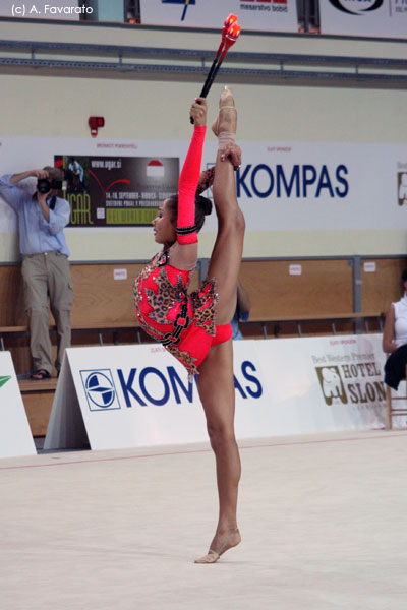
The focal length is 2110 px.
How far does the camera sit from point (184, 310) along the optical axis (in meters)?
8.69

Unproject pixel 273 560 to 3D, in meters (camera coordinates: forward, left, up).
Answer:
(8.63, -0.28, -1.05)

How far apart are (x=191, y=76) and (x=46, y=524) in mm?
10948

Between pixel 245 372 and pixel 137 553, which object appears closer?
pixel 137 553

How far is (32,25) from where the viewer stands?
19437 millimetres

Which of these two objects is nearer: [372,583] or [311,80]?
[372,583]

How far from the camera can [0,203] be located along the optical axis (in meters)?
19.3

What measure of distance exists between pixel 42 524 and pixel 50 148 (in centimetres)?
952

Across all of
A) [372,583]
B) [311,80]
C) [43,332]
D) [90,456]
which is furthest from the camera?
[311,80]

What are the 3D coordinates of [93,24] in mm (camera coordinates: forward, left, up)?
(19906, 1041, 2643)

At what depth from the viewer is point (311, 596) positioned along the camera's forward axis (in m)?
7.41

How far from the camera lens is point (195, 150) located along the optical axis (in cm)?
823

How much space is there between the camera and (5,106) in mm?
19484

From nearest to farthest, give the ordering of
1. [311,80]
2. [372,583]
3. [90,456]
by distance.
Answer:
[372,583] < [90,456] < [311,80]

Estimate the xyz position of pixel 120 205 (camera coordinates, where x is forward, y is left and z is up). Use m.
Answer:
(20.41, 0.80, 0.96)

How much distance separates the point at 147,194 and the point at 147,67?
48.8 inches

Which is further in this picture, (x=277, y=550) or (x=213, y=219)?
(x=213, y=219)

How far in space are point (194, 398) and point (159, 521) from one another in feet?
21.4

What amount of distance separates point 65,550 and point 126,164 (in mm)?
11401

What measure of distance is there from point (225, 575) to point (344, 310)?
1438 centimetres

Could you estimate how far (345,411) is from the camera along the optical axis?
60.2 ft

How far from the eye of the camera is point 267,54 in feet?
69.7

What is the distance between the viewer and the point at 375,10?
71.7 ft
